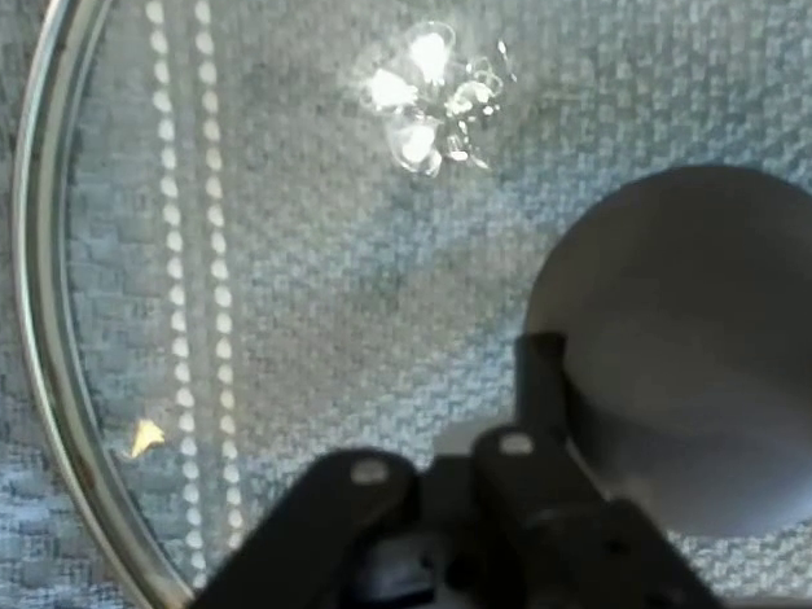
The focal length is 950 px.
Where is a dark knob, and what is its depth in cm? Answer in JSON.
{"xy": [712, 341], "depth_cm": 14.6}
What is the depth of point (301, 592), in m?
0.095
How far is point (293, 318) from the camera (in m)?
0.196
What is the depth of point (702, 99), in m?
0.186
